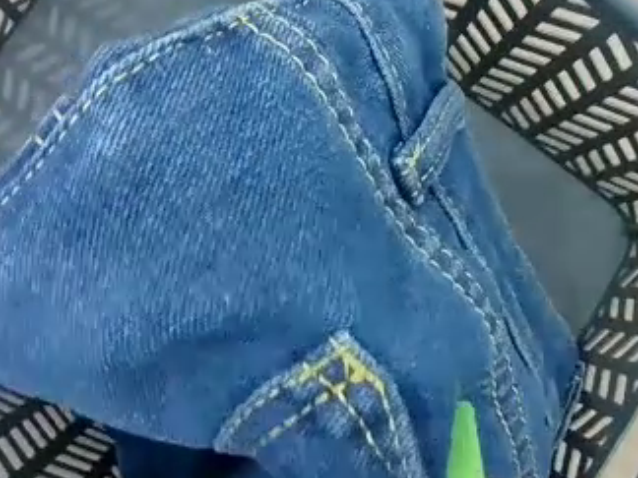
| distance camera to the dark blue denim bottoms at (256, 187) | 116 millimetres |
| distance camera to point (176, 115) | 114 millimetres |
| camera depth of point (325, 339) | 111 millimetres |
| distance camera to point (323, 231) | 118 millimetres |
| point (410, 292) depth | 123 millimetres |
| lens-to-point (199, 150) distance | 114 millimetres |
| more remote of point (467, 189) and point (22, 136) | Point (22, 136) |
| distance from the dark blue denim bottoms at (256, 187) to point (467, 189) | 83 millimetres |
